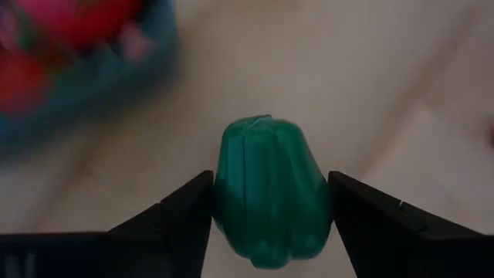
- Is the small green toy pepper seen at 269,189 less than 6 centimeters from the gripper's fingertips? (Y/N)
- Y
